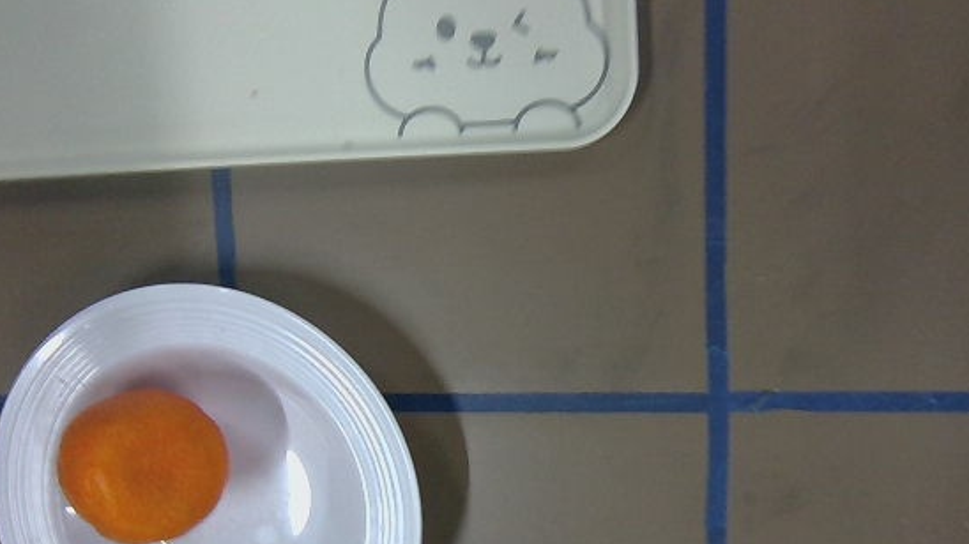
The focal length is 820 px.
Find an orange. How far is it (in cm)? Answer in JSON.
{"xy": [142, 458], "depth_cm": 36.4}
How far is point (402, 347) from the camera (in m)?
0.412
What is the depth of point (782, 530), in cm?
40.4
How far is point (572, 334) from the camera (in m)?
0.402
